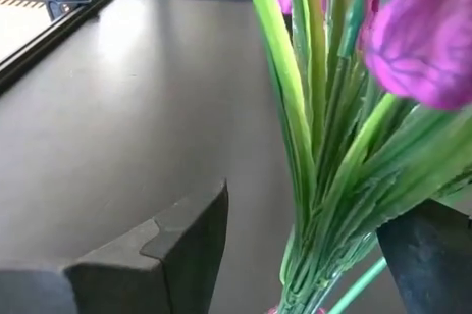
Determine the displacement, expressed in the gripper frame, that brings the fingertips to the bunched green stems located at (324,152). -> Right 0.2 inches; up 0.8 inches; back 0.6 inches.
